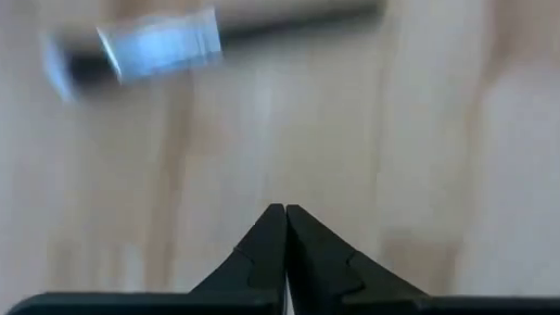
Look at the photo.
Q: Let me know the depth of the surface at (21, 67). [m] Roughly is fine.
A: 0.14 meters
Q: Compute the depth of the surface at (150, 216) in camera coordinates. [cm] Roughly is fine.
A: 13 centimeters
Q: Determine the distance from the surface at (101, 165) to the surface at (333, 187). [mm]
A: 90 millimeters
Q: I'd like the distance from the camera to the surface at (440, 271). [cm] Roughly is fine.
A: 13 centimeters
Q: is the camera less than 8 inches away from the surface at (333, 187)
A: yes
